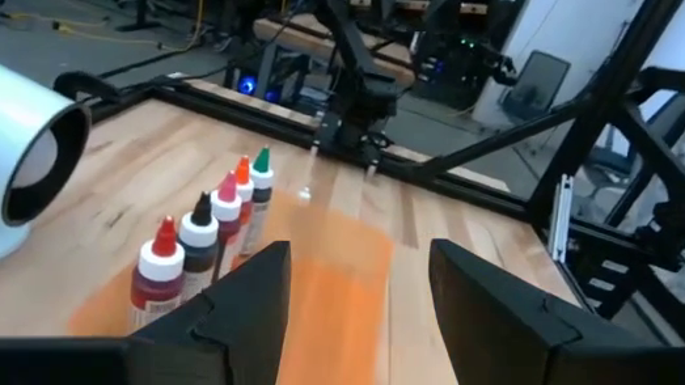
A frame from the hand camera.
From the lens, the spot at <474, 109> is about 456.0cm away.
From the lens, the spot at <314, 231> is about 47.0cm away.
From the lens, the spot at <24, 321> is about 30.5cm away.
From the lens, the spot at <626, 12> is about 388.0cm away.
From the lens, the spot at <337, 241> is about 47.0cm away.
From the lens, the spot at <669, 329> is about 232.5cm away.
